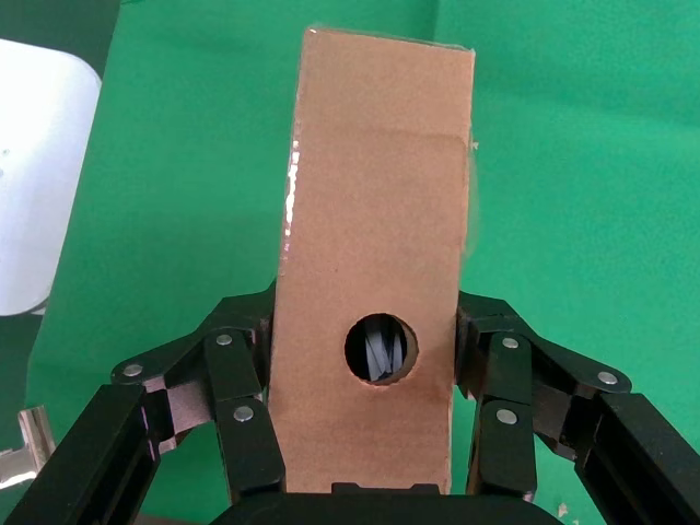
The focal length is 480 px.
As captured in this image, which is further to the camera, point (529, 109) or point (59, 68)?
point (59, 68)

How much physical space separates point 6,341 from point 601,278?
1.156 metres

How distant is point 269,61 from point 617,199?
30.9 centimetres

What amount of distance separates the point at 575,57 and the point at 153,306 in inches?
15.98

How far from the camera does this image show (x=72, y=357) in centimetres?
36.9

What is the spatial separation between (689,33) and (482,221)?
0.783 ft

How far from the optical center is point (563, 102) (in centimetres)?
40.3

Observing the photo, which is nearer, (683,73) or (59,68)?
(683,73)

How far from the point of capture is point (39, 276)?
27.35 inches

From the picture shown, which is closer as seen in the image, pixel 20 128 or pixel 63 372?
pixel 63 372

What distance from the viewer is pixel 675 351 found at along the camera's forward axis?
0.380m

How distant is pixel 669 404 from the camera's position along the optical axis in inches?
14.79

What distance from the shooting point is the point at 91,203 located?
387mm

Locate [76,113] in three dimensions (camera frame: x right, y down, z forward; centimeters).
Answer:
(-42.5, -23.1, 72.2)

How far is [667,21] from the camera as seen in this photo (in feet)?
1.344

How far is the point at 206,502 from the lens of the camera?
35.2 centimetres

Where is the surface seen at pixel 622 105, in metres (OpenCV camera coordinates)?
(0.226, -0.130, 0.403)
